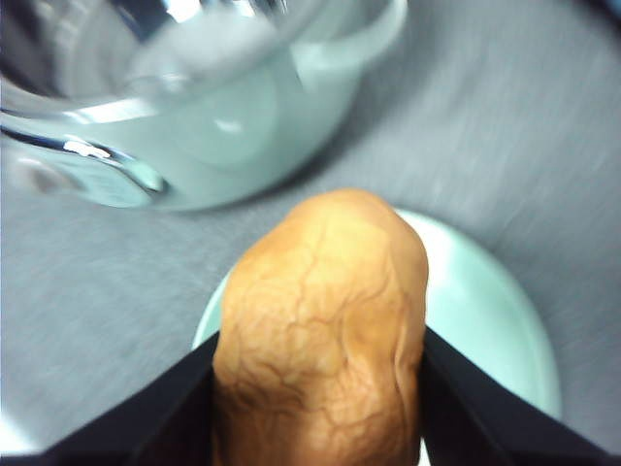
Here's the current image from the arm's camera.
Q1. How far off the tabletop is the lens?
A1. ~28.7cm

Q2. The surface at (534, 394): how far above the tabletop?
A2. ~2.1cm

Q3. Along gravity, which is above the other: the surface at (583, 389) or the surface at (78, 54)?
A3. the surface at (78, 54)

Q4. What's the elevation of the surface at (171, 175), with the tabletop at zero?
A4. ~8.0cm

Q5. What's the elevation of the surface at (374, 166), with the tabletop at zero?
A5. ~0.0cm

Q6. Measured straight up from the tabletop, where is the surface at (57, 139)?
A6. ~11.7cm

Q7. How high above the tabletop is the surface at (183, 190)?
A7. ~6.2cm

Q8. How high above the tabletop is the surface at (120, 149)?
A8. ~10.9cm

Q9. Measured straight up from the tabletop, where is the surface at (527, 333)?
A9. ~2.1cm

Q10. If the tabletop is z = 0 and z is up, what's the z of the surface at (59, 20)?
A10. ~5.8cm

